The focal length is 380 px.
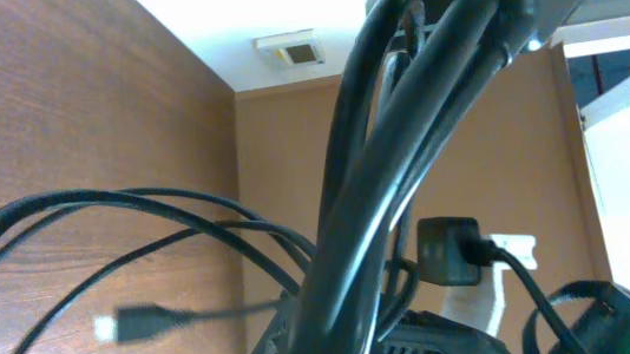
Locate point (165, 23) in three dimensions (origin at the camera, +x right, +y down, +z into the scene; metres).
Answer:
(-0.269, -0.278, 0.702)

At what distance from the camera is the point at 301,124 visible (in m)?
0.99

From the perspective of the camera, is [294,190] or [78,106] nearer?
[78,106]

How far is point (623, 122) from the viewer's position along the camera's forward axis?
1511mm

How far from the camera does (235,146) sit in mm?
987

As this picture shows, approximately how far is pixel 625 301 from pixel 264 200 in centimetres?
83.5

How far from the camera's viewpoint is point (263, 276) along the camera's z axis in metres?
0.94

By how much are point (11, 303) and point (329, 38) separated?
67.4 centimetres

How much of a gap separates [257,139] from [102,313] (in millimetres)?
602

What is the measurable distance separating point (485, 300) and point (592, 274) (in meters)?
0.70

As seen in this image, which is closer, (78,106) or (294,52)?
(78,106)

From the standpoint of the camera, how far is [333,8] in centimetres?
70.2

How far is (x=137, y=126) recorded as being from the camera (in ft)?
1.97

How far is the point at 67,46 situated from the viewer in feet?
1.59

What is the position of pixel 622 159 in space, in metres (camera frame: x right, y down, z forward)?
(1.308, -0.073, 1.574)

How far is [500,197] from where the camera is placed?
2.662 ft

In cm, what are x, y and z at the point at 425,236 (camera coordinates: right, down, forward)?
(7.2, 3.9, 24.7)

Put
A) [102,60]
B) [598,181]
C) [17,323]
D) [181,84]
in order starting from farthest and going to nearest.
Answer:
[598,181], [181,84], [102,60], [17,323]

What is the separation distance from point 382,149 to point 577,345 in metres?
0.21

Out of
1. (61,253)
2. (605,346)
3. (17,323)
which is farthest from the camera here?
(61,253)

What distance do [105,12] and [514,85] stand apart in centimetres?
80.9

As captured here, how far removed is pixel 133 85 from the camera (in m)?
0.60

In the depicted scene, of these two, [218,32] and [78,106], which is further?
[218,32]
